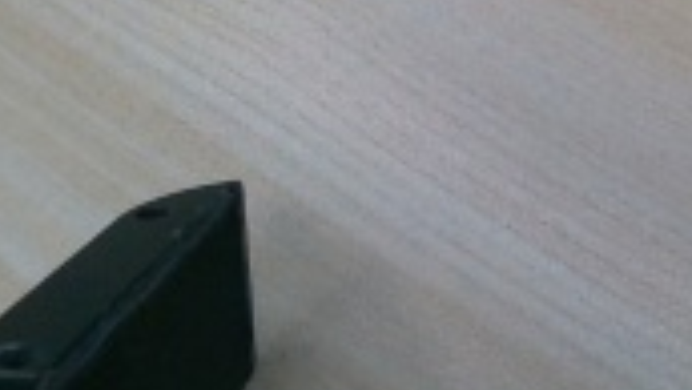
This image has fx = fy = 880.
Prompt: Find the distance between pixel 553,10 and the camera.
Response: ~125 millimetres.

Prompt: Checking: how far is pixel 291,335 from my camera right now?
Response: ~111 millimetres.

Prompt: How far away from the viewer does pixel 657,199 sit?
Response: ~109 millimetres.

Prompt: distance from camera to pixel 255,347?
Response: ~111 millimetres.

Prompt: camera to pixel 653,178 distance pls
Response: ~111 millimetres.

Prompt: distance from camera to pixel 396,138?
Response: ~120 millimetres.

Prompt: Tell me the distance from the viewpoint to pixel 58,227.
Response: ~123 millimetres.

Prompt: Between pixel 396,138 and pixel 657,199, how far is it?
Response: ~36 millimetres.

